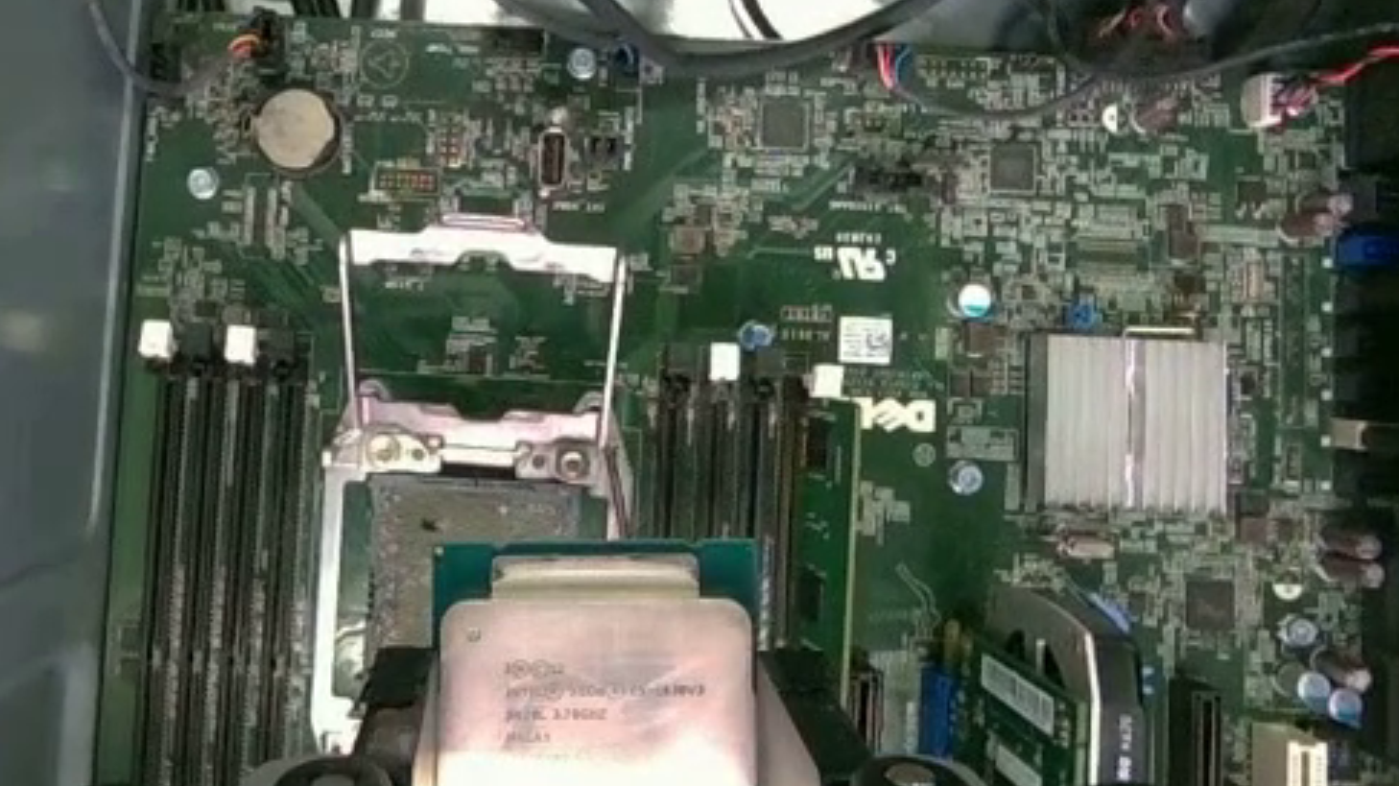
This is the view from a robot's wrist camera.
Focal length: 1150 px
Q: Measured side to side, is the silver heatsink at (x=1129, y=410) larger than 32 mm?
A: Yep
